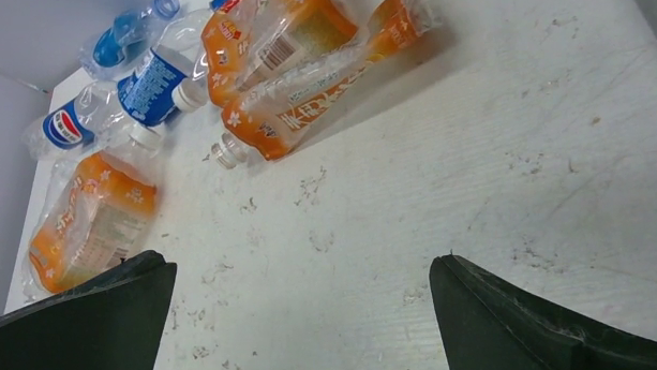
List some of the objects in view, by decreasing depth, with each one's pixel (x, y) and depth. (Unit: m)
clear plastic bottle: [96, 116]; 0.600 m
clear plastic bottle: [105, 209]; 0.467 m

